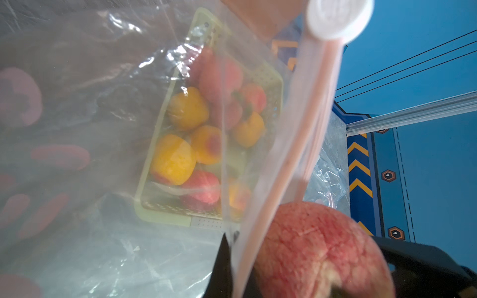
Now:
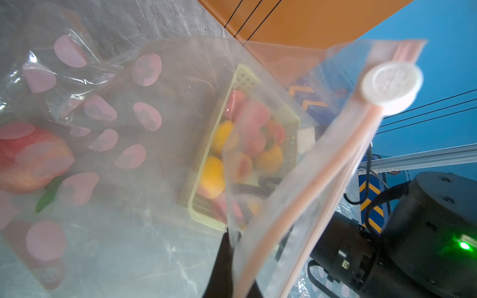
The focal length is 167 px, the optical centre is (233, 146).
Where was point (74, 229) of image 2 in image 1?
out of view
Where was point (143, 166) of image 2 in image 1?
[74, 161]
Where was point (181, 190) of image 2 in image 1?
[137, 183]
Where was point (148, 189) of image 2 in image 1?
[88, 189]
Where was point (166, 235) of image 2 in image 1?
[121, 240]
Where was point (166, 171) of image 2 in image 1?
[111, 163]
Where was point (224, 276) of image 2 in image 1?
on the gripper
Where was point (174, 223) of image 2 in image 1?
[131, 224]
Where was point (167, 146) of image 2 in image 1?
[108, 129]
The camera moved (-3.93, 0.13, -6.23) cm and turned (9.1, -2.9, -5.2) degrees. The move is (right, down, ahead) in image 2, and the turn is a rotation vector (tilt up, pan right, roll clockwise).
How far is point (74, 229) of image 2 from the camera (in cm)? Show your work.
Same point in image 1: out of view, so can't triangulate
Estimated depth ~ 21.3 cm
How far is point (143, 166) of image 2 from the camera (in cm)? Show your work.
Same point in image 1: (74, 161)
Lens distortion: small
Without the rotation = (74, 161) rotated by (-9.1, 2.9, 5.2) degrees = (85, 173)
Disparity in x = 85 - 143 = -58 px
Pixels from centre = 85 - 233 = -148 px
Depth = (focal length * move right - pixels from centre * move ahead) / disparity = (167 * (-3.93) - (-148) * (-6.23)) / (-58) = (-656.31 - 922.04) / (-58) = -1578.35 / (-58) = 27.2 cm
